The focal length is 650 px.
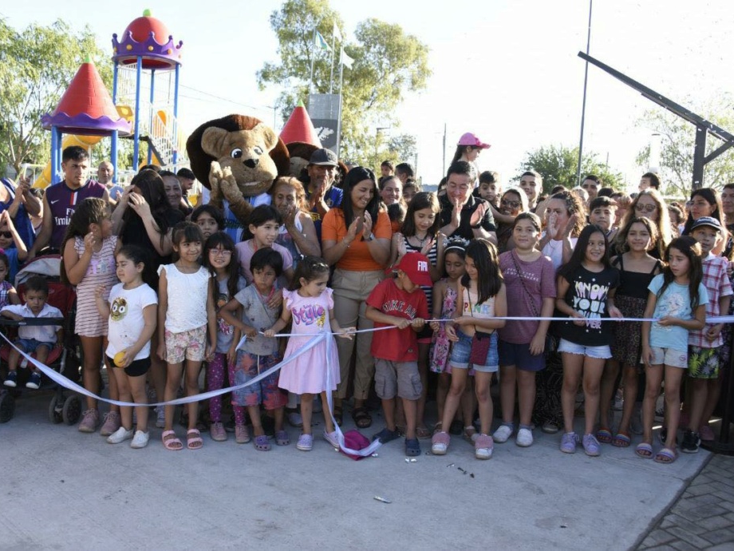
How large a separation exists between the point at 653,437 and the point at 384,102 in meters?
30.2

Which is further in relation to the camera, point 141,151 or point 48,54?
point 141,151

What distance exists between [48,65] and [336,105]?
50.0ft

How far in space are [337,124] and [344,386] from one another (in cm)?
1480

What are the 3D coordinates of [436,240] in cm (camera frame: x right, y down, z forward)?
(52, -26, 489)

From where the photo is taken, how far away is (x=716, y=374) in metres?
4.62

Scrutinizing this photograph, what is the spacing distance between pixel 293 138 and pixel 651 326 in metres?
6.25

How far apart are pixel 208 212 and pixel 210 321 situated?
867mm

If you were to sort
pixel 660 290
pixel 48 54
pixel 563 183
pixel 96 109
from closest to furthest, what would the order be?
pixel 660 290 < pixel 96 109 < pixel 48 54 < pixel 563 183

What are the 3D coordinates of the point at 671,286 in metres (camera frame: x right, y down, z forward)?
(2.12, 0.08, 4.52)

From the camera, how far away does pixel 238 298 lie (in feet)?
15.0

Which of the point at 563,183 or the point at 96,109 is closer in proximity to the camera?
the point at 96,109

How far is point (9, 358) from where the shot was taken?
482 cm

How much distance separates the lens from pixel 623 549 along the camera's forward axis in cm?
323

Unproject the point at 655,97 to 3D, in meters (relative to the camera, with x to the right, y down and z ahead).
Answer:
(4.87, -3.00, 10.95)

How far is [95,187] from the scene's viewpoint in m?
5.52

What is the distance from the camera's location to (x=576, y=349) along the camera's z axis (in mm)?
4625

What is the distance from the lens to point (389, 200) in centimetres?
701

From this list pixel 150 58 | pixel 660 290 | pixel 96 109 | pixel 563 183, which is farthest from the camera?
pixel 563 183

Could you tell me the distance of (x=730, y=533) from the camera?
11.3 ft

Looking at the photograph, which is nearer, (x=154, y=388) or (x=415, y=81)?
(x=154, y=388)

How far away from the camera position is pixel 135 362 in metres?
4.43

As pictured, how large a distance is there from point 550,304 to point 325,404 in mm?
1774
